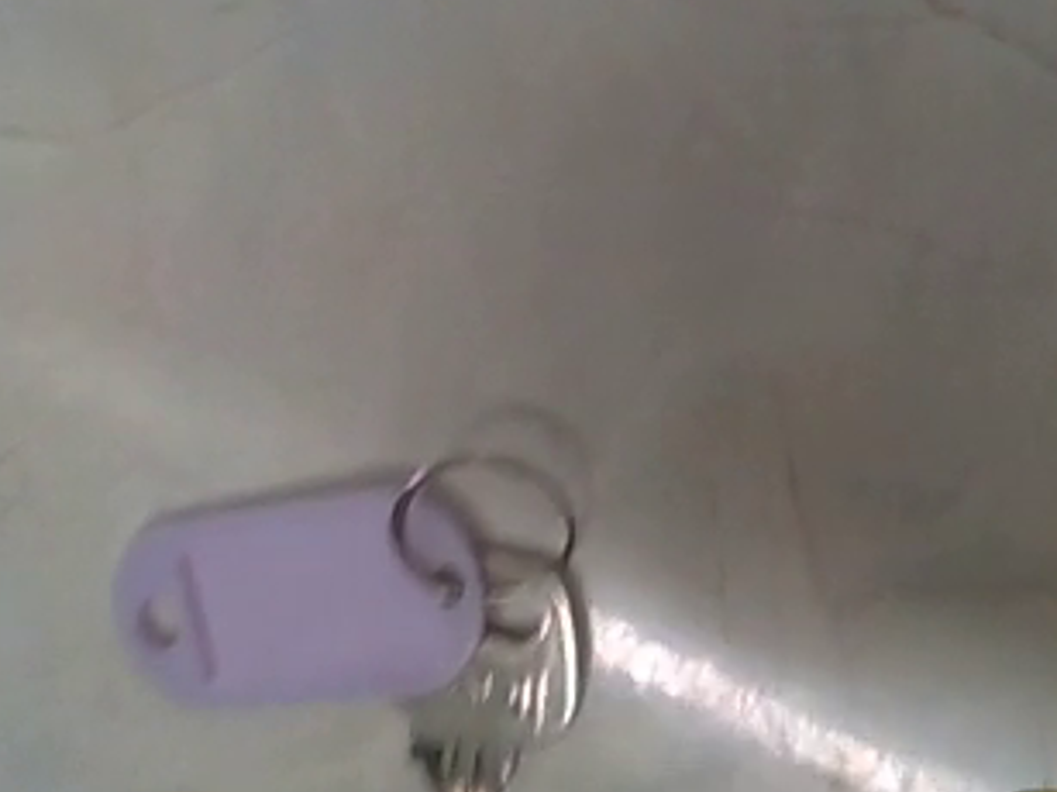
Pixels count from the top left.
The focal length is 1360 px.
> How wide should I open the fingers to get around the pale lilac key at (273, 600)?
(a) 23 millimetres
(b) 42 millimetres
a
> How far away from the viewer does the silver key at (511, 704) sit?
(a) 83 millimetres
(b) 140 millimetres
b
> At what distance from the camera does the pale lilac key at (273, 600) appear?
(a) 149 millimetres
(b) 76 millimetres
a
